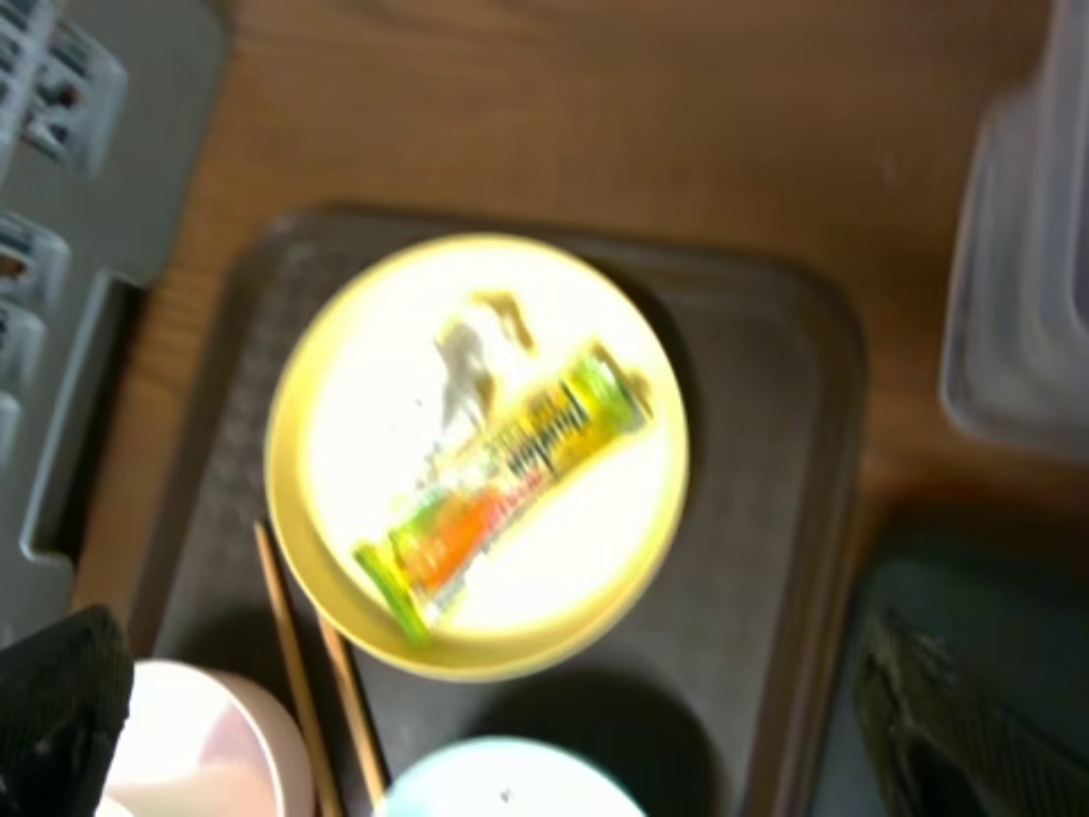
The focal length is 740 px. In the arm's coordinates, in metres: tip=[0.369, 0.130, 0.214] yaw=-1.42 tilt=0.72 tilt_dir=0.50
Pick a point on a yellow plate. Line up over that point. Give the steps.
Yellow plate: at (568, 570)
Spot straight below the gripper: (641, 616)
Offset right in the image ≈ -0.029 m
Offset up in the image ≈ 0.018 m
Image right, in the arm's axes = (cos(yaw), sin(yaw)) = (cos(-1.42), sin(-1.42)) = (0.150, -0.989)
Image up, in the arm's axes = (-sin(yaw), cos(yaw)) = (0.989, 0.150)
Move = offset right × image right + offset up × image up = -0.029 × (0.150, -0.989) + 0.018 × (0.989, 0.150) = (0.013, 0.031) m
New position = tip + move = (0.369, 0.130) + (0.013, 0.031) = (0.382, 0.161) m
Distance to move = √(0.013² + 0.031²) = 0.034 m
Lined up before moving (within 0.02 m)? 0.034 ≥ 0.02, so no
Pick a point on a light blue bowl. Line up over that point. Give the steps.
Light blue bowl: at (493, 775)
Spot straight below the gripper: (641, 616)
Offset right in the image ≈ -0.059 m
Offset up in the image ≈ -0.061 m
Image right, in the arm's axes = (cos(yaw), sin(yaw)) = (cos(-1.42), sin(-1.42)) = (0.150, -0.989)
Image up, in the arm's axes = (-sin(yaw), cos(yaw)) = (0.989, 0.150)
Move = offset right × image right + offset up × image up = -0.059 × (0.150, -0.989) + (-0.061) × (0.989, 0.150) = (-0.069, 0.049) m
New position = tip + move = (0.369, 0.130) + (-0.069, 0.049) = (0.300, 0.179) m
Distance to move = √((-0.069)² + 0.049²) = 0.085 m
Lined up before moving (within 0.02 m)? 0.085 ≥ 0.02, so no
